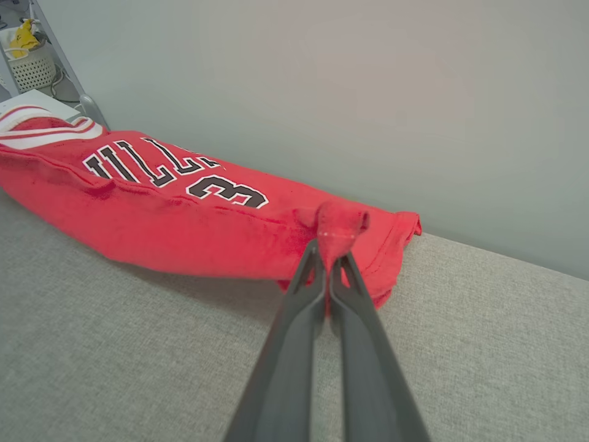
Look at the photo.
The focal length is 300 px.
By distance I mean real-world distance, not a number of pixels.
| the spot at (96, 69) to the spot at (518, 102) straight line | 714 millimeters |
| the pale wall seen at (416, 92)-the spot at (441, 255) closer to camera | The spot at (441, 255) |
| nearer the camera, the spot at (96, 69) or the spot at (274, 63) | The spot at (274, 63) |
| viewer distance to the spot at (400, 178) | 437 millimeters |
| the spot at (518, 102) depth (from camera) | 304 millimeters |
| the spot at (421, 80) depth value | 334 millimeters |
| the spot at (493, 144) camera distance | 345 millimeters |
